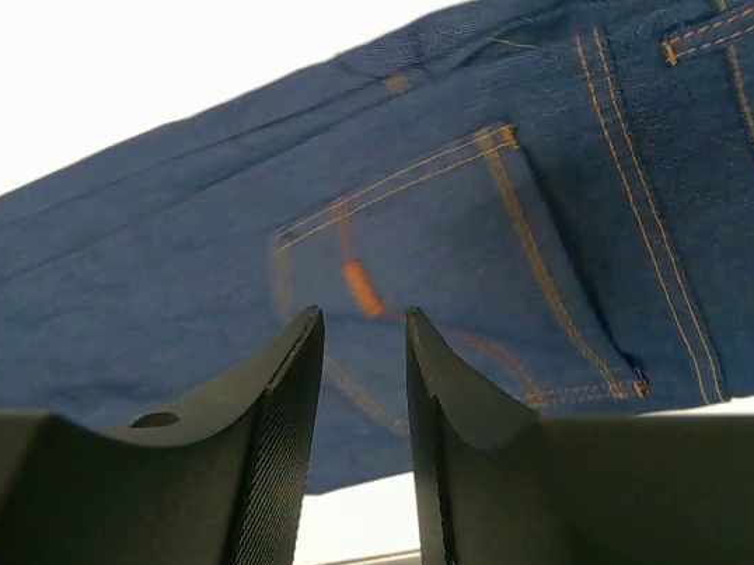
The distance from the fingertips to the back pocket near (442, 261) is 4 in.
